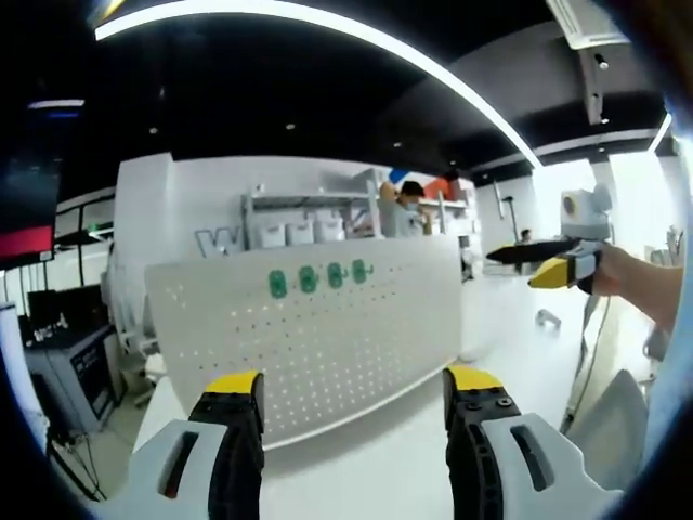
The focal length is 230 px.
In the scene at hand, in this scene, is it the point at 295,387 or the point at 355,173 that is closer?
the point at 295,387

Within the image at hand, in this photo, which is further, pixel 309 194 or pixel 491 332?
pixel 309 194

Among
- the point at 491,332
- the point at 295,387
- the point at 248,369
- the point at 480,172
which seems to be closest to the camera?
the point at 248,369

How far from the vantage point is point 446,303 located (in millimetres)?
571

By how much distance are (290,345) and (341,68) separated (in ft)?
7.627

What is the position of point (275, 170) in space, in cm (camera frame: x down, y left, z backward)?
(-123.3, 97.8, -273.7)

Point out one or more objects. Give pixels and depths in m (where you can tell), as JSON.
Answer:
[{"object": "white pegboard", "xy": [314, 347], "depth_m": 0.382}, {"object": "white table", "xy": [379, 477]}]

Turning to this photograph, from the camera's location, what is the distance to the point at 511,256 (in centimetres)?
26.3

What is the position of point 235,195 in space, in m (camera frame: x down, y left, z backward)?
(-0.844, 1.400, -2.480)

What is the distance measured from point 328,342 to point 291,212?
8.778ft

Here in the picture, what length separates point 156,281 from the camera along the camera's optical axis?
253mm

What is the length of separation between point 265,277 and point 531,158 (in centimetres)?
504.7

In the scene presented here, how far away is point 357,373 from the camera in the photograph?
0.426 meters

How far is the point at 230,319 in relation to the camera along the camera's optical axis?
1.024ft

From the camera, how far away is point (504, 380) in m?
0.422

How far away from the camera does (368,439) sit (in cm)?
34.6

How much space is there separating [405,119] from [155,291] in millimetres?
3158

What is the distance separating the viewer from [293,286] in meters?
0.368
